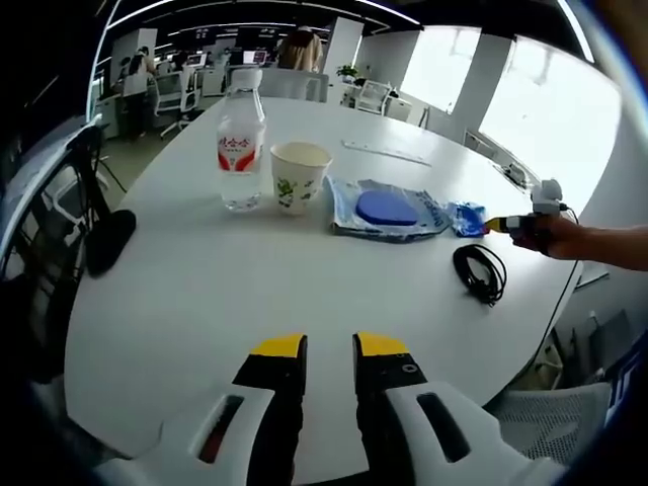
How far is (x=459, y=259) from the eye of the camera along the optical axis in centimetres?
28.2

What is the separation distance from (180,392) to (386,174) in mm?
484

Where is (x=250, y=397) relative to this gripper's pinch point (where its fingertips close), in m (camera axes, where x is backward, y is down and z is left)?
(0.069, 0.003, 0.025)

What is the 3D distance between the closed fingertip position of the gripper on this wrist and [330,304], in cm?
7.8

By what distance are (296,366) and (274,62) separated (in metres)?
3.242

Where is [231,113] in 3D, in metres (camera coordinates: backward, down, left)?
(-0.169, -0.128, 0.099)

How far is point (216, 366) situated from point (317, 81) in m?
1.207

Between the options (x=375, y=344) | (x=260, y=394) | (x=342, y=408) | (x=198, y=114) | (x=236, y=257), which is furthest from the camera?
(x=198, y=114)

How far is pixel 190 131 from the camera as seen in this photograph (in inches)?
16.59

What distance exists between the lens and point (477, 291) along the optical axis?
9.58 inches

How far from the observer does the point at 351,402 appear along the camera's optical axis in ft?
0.457

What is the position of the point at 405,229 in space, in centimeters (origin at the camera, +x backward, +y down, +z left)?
(-30.0, -1.9, -10.9)

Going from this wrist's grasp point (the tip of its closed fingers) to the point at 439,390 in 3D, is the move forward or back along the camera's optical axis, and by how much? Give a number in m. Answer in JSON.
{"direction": "back", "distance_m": 0.069}

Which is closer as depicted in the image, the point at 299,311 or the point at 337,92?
the point at 299,311

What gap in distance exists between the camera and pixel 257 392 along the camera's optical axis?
0.194ft

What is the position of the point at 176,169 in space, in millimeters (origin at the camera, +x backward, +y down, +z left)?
(-296, -130, 277)

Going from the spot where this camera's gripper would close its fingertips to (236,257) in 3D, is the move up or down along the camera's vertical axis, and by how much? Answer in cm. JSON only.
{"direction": "up", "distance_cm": 3.4}

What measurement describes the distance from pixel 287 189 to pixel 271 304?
13.1 cm

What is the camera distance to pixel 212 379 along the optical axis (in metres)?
0.125

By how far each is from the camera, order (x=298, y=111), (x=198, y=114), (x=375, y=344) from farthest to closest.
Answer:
(x=198, y=114)
(x=298, y=111)
(x=375, y=344)

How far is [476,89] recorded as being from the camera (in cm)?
188.8

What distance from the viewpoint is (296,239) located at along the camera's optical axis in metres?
0.249

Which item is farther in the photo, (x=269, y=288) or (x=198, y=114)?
(x=198, y=114)

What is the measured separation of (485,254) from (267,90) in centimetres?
111.2

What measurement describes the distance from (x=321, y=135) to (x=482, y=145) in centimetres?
244.9

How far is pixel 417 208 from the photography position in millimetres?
344

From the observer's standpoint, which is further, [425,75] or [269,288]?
[425,75]
